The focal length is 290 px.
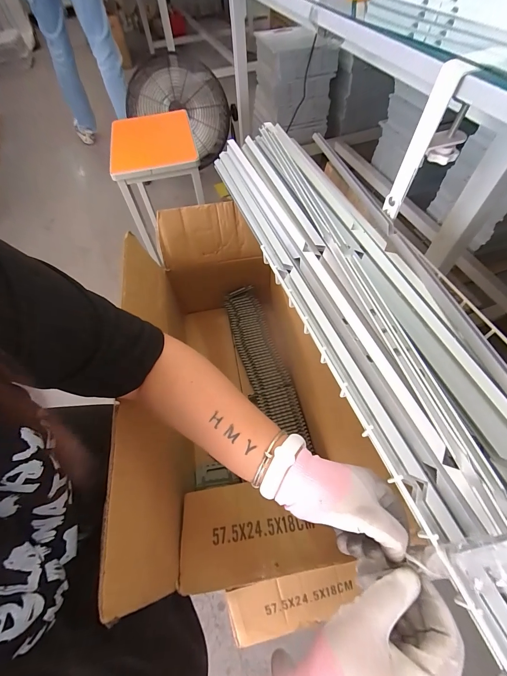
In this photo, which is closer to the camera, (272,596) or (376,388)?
(376,388)

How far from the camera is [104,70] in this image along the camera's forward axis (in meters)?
1.402

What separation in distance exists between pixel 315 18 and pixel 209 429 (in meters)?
0.588

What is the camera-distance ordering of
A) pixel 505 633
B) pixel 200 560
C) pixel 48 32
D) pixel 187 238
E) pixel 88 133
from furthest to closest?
pixel 88 133, pixel 48 32, pixel 187 238, pixel 200 560, pixel 505 633

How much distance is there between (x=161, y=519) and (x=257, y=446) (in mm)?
210

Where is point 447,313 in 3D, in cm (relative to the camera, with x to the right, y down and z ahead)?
(21.4, -2.7, 32.4)

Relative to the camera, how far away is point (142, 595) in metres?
0.322

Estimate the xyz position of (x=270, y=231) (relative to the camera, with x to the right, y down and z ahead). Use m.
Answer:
(0.025, -0.159, 0.440)

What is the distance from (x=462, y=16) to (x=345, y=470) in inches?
21.15

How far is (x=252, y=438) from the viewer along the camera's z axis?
0.987 ft

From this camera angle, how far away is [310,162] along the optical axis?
0.494 metres

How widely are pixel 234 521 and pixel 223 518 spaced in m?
0.018

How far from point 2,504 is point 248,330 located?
1.768 feet

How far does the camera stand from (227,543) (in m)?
0.408

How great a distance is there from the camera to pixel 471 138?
33.38 inches

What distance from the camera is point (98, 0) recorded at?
122.7cm

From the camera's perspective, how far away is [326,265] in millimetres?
382

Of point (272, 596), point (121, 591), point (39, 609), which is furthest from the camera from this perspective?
point (272, 596)

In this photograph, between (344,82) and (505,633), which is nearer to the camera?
(505,633)

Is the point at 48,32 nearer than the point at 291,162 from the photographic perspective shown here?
No

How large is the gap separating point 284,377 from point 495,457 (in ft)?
1.431

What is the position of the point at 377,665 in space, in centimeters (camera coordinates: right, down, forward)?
(8.6, 22.6, 20.3)

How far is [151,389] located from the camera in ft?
1.084
